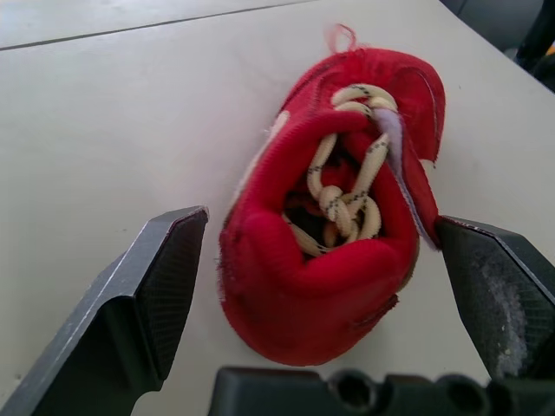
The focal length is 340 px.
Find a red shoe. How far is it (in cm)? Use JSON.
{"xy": [299, 299], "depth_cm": 7.9}
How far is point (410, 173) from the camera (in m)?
0.101
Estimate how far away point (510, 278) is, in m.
0.069
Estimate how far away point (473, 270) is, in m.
0.081
